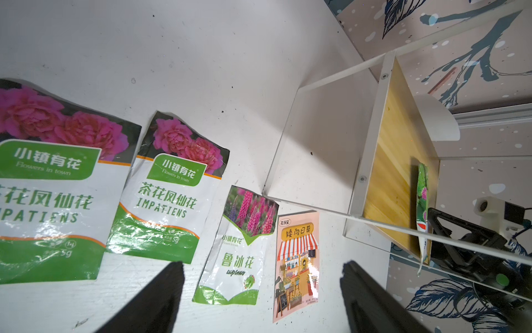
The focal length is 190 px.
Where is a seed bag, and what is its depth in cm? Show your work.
Position in the image: (67, 147)
Edge pixels: (70, 103), (70, 279)
Apparent size = 279 − 103 = 176 px
Physical size ≈ 15.1 cm
Distance from the camera = focal length × physical size ÷ apparent size = 190 × 15.1 ÷ 176 = 16.3 cm
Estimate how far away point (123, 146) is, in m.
0.195
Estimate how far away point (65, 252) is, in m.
0.170
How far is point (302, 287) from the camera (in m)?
0.367
